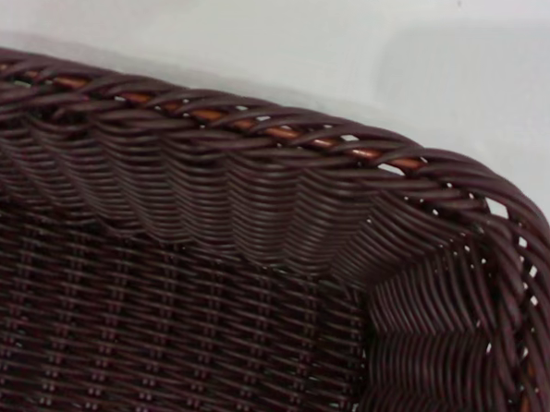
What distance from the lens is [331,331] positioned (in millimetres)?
254

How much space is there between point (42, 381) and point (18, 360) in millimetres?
14

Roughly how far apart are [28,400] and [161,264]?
0.263ft

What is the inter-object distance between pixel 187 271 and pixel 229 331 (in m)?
0.033

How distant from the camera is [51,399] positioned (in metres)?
0.246

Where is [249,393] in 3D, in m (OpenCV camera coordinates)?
(-0.011, 0.084, 0.249)

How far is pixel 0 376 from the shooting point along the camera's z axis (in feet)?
0.810

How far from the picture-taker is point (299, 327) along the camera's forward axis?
0.253 meters

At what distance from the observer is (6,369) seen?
248 mm

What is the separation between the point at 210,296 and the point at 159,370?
3.9cm

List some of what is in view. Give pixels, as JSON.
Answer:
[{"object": "basket", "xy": [260, 170]}]

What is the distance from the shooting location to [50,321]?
0.252 m

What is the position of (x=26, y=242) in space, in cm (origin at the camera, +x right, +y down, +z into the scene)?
(-11.2, 1.6, 25.6)

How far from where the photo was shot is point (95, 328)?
25.2 centimetres

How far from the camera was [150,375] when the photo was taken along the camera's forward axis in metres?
0.249
